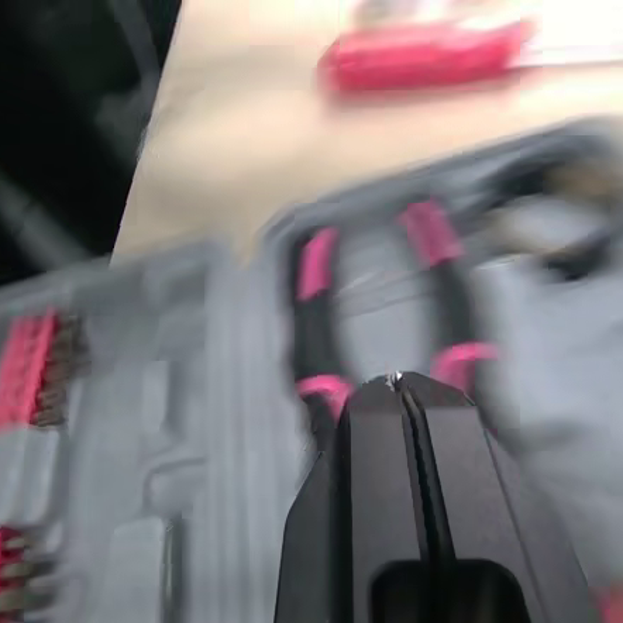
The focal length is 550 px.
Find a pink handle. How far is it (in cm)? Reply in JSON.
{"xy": [424, 55], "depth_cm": 23.0}
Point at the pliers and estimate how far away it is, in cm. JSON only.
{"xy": [454, 303], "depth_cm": 16.2}
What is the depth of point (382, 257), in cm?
18.3
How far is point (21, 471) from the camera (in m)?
0.159
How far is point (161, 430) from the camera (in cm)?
16.5
